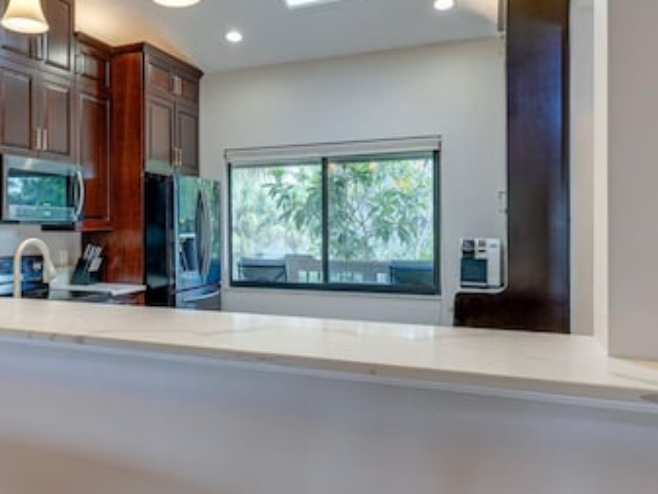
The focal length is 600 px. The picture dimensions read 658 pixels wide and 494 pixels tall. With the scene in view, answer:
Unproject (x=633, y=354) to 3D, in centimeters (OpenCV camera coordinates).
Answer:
(57, 21, 128)

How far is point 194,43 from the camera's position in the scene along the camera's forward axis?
15.0 feet

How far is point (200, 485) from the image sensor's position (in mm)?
1477

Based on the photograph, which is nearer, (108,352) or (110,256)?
(108,352)

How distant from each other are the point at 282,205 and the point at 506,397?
12.6 feet

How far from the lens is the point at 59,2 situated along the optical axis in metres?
3.74

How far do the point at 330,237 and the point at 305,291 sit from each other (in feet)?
1.58

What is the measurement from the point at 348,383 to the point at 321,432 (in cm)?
13

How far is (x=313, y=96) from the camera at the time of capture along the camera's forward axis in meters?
4.85

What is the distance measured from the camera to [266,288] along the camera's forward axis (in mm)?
4990

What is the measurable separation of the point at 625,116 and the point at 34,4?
184cm

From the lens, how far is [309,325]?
1603 millimetres

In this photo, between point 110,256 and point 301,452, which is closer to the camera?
point 301,452

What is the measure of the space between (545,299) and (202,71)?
10.7ft

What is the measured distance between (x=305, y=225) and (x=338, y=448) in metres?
3.64

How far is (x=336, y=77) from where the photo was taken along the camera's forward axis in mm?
4785

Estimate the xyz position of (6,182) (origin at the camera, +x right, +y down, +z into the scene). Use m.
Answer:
(-1.85, -0.37, 3.23)

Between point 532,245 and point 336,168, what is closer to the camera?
point 532,245

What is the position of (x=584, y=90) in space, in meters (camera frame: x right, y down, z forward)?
(1.20, -0.75, 3.17)

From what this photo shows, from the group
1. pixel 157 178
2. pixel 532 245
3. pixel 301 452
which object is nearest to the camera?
pixel 301 452

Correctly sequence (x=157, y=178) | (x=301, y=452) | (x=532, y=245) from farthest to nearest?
(x=157, y=178)
(x=532, y=245)
(x=301, y=452)

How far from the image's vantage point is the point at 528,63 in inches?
130

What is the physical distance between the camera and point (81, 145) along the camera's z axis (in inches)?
156
